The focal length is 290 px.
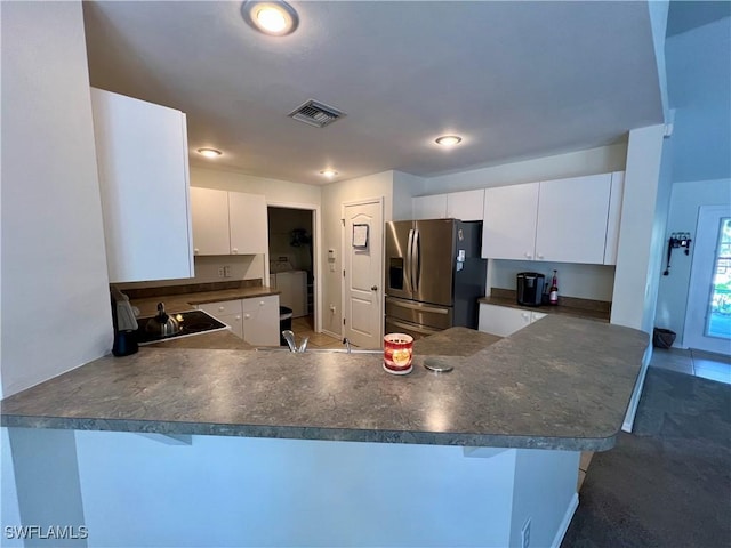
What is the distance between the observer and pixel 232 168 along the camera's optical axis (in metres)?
3.53

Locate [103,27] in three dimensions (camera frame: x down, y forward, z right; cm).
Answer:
(-101, 120, -107)

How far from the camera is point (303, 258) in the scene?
669cm

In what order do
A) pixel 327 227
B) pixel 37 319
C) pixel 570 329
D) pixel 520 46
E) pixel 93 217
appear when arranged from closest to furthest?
pixel 37 319, pixel 93 217, pixel 520 46, pixel 570 329, pixel 327 227

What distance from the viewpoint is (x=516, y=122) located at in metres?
2.14

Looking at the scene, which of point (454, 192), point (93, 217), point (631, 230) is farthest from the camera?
point (454, 192)

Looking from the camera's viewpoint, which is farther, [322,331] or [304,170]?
[322,331]

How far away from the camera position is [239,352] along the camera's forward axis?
119 cm

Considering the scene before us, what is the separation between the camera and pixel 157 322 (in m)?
1.99

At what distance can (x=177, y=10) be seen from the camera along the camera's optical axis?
1.11 meters

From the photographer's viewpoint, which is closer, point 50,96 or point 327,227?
point 50,96

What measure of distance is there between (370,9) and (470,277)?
2.64 m

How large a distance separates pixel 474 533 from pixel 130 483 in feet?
3.90

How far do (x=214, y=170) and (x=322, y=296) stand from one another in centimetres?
233

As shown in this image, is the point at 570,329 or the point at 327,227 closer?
the point at 570,329

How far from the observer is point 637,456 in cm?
213

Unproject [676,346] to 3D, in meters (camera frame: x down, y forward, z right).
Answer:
(1.06, 4.29, 4.56)

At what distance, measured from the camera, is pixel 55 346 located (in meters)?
0.94

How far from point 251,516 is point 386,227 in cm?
304

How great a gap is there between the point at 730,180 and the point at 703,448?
12.2 feet

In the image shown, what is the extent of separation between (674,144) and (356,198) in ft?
11.8

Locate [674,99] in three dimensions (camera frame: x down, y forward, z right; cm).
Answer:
(-150, 252, 265)

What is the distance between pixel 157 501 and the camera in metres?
1.02
